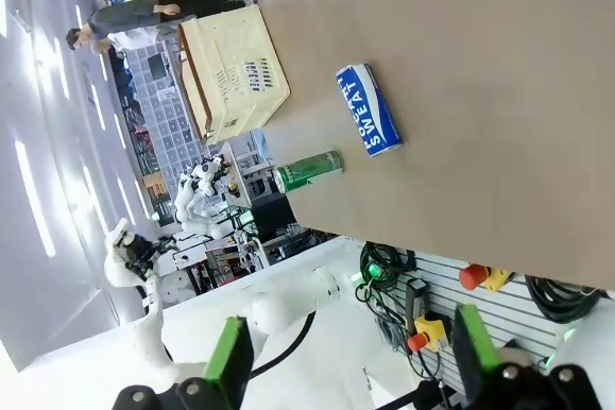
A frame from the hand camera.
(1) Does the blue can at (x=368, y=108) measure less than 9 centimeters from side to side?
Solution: Yes
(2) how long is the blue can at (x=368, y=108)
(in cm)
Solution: 12.7 centimeters
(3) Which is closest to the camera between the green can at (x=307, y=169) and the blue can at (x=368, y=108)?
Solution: The blue can
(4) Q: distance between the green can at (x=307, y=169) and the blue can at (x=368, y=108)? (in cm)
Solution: 23.8 centimeters
